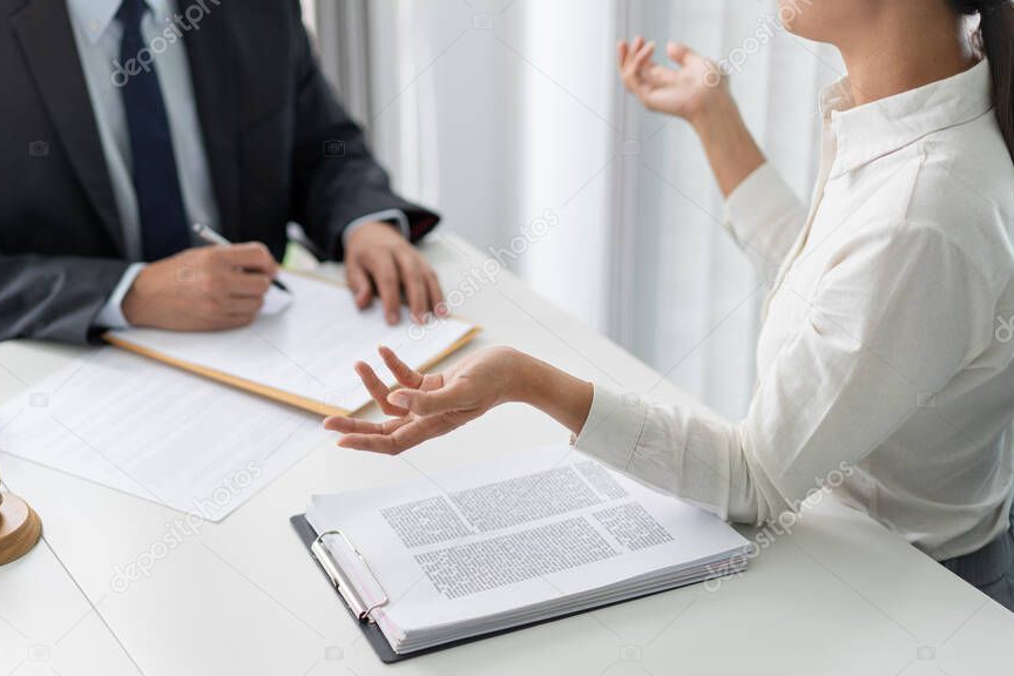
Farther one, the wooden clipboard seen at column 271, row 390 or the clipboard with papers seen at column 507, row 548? I think the wooden clipboard.
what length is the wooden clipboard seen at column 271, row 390 Probably 0.33 m.
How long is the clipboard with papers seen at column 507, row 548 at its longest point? Looks like 0.31 m.
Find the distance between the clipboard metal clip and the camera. Depth: 1.20 m.
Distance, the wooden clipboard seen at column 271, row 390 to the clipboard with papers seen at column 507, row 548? 0.32 m
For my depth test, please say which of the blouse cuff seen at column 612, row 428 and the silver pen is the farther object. Looks like the silver pen.
